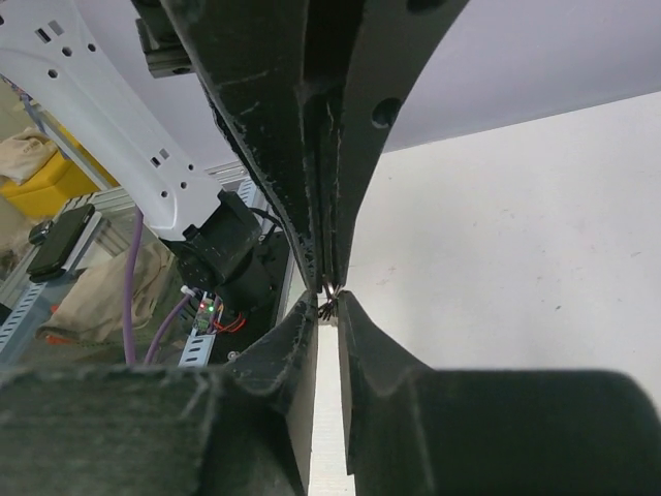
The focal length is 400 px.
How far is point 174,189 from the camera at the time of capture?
34.4cm

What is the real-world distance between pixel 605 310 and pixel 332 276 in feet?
1.010

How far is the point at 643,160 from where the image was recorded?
1.412 feet

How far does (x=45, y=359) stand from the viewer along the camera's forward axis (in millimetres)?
808

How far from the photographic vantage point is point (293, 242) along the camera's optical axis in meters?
0.129

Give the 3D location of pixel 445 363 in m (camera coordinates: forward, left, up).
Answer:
(0.356, -0.101, -0.100)

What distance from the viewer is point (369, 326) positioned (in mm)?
106

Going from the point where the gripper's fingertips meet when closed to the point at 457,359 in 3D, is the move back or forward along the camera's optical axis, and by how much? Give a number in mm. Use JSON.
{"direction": "forward", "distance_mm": 206}

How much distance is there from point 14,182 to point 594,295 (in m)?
2.736

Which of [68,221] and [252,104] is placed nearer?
[252,104]

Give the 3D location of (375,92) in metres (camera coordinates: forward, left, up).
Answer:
(0.091, -0.010, 0.036)

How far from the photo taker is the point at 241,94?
81 millimetres

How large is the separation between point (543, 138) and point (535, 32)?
14.9 centimetres

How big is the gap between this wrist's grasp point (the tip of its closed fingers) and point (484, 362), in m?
0.249

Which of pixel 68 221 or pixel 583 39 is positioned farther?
pixel 68 221

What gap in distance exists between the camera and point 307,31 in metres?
0.074

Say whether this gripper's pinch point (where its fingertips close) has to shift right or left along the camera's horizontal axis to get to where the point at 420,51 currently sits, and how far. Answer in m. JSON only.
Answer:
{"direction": "right", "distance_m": 0.020}

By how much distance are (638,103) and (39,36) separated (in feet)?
2.010

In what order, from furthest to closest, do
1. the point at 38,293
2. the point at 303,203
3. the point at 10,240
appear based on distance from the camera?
the point at 10,240 → the point at 38,293 → the point at 303,203

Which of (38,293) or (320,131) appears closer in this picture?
(320,131)

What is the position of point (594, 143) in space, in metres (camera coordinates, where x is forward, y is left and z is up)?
(0.470, -0.310, 0.127)

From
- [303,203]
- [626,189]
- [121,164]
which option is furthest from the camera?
[626,189]

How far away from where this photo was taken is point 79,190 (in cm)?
225.3

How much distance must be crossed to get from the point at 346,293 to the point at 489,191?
0.390 m

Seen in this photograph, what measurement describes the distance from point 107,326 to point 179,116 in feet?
1.443

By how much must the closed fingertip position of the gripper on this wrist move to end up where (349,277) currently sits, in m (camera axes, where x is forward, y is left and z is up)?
(0.308, -0.021, -0.013)

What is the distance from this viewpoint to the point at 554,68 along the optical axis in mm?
560
